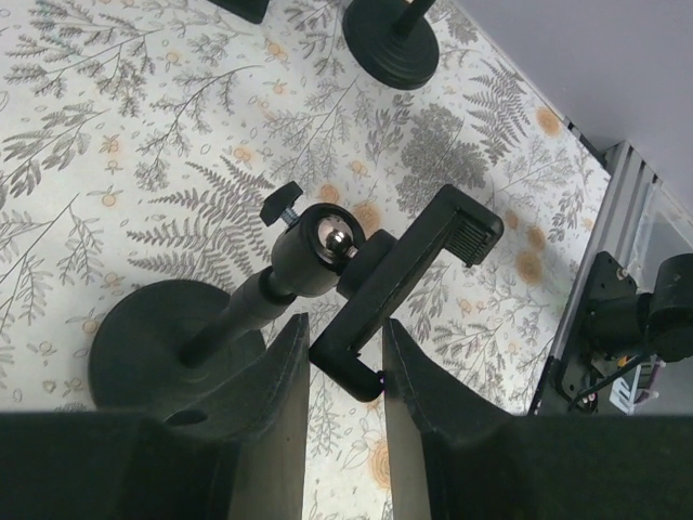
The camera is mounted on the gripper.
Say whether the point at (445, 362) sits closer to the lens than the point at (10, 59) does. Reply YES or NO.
NO.
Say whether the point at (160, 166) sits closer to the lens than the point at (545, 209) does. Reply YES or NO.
YES.
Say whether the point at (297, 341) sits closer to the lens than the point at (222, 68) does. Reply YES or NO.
YES.
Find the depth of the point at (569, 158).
About 23.4in.
